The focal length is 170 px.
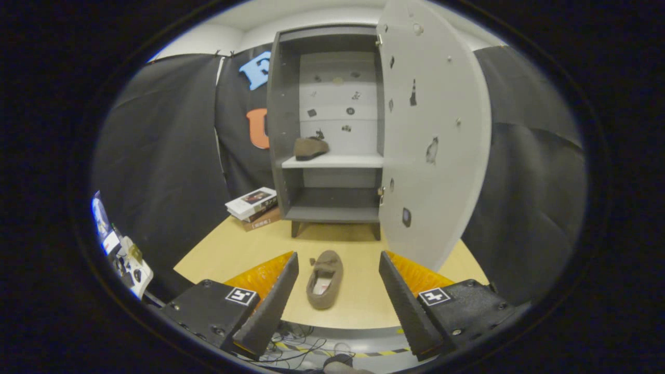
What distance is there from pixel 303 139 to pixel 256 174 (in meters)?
0.648

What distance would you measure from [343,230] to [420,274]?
64.9 cm

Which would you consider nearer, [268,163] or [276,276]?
[276,276]

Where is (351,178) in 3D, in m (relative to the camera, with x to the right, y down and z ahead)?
(0.069, -0.060, 0.832)

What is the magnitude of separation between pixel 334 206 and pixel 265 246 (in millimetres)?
347

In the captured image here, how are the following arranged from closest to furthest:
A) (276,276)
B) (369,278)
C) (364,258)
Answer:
(276,276)
(369,278)
(364,258)

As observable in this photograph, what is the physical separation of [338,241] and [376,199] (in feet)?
0.858

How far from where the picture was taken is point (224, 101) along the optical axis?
0.818m

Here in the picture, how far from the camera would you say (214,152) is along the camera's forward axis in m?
0.914

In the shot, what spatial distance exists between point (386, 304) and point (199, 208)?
121.4cm

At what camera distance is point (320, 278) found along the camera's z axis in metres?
0.425

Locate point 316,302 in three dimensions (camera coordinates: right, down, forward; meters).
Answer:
(-0.052, 0.318, 0.315)

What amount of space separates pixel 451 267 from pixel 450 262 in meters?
0.034

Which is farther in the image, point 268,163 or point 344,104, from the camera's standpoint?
point 268,163

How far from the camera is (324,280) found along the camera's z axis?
1.360 ft

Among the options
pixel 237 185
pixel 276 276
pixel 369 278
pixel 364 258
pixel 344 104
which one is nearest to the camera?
pixel 276 276

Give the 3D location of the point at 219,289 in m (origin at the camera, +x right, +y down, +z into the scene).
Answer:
(-0.069, 0.067, 0.061)

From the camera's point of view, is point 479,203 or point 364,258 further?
point 479,203

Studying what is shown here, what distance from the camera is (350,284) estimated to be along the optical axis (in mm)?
418

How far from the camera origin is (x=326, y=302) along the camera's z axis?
0.320 metres

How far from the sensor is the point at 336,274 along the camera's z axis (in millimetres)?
418

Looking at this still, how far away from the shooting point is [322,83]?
63.1cm

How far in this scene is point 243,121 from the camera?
886 mm
